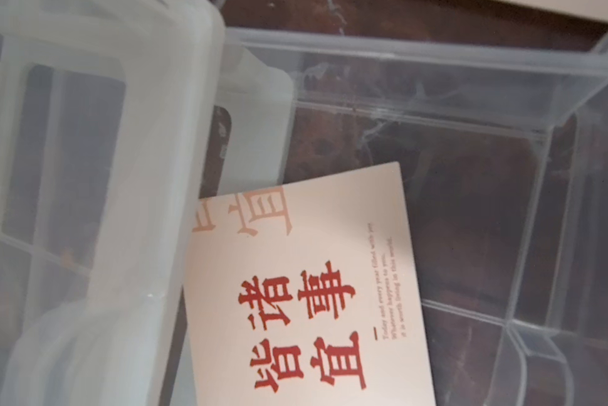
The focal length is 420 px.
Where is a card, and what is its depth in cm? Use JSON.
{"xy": [306, 327], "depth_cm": 16.8}
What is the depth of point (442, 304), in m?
0.161
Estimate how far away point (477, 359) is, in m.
0.157
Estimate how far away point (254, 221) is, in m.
0.175
